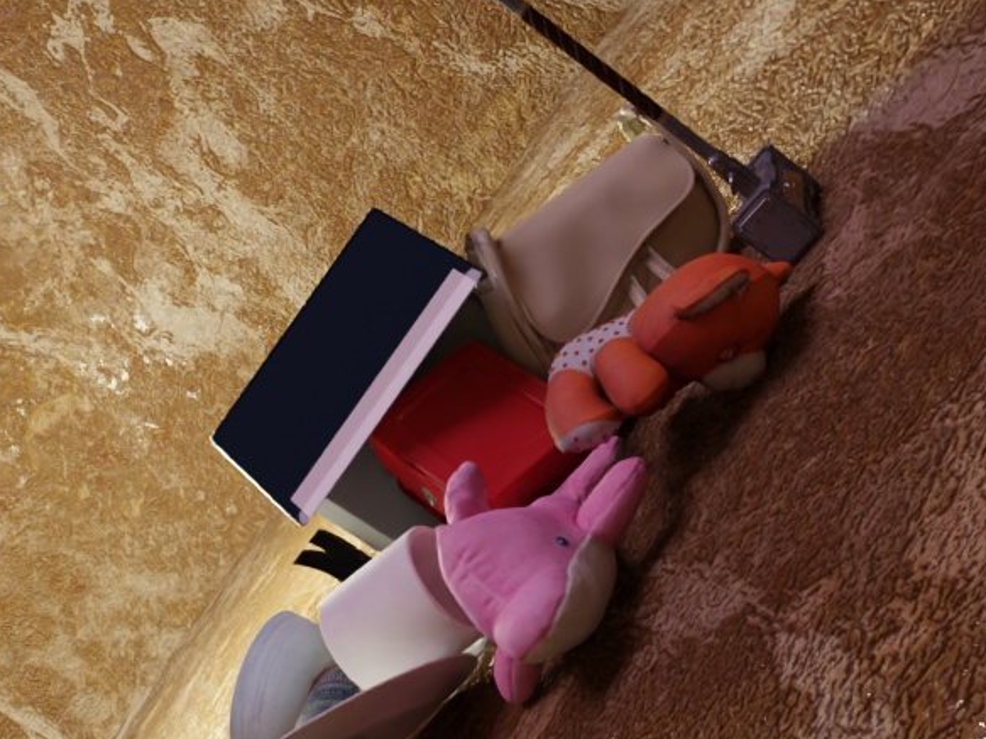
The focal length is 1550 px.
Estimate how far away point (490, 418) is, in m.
1.16
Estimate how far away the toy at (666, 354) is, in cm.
103.7
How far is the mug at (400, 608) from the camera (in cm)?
111.8
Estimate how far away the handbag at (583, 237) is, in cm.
123.5
